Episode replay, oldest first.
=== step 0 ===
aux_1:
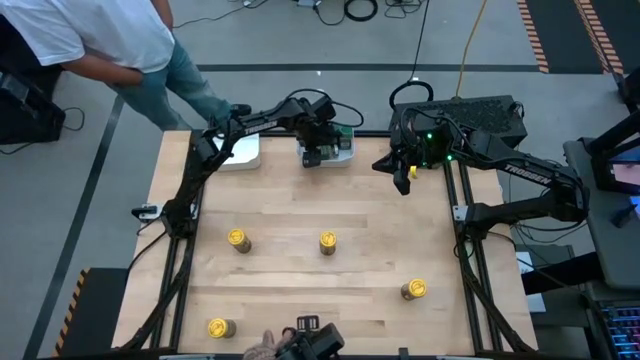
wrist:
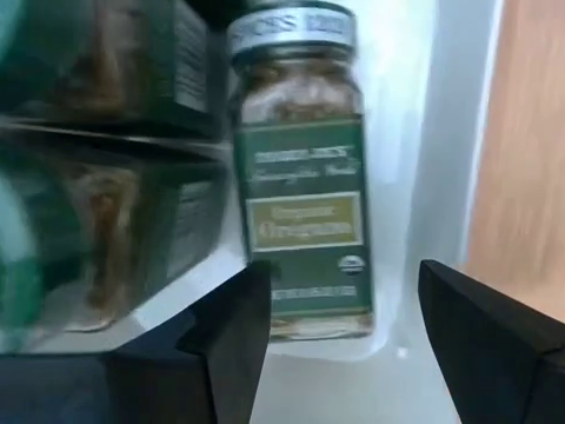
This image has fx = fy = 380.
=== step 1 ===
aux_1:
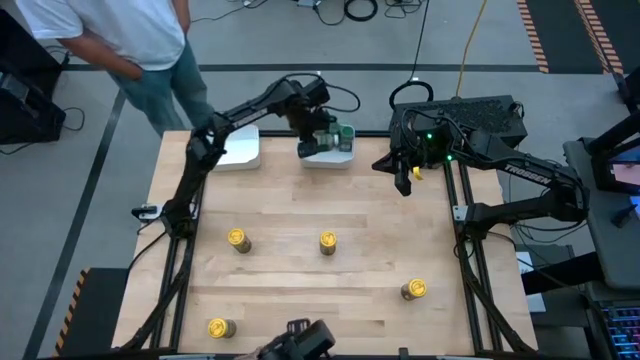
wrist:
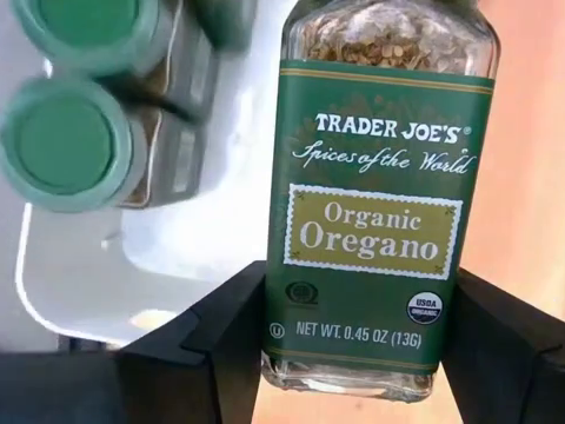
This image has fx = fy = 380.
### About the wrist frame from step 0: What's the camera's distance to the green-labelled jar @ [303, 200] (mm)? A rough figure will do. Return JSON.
{"result_mm": 116}

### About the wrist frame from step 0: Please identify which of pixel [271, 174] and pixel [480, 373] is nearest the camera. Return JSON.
{"result": "pixel [480, 373]"}

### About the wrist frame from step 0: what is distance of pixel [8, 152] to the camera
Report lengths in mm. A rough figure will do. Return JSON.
{"result_mm": 68}

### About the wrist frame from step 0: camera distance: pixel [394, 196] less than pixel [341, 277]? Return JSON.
{"result": false}

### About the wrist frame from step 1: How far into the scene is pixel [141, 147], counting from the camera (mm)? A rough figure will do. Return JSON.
{"result_mm": 135}

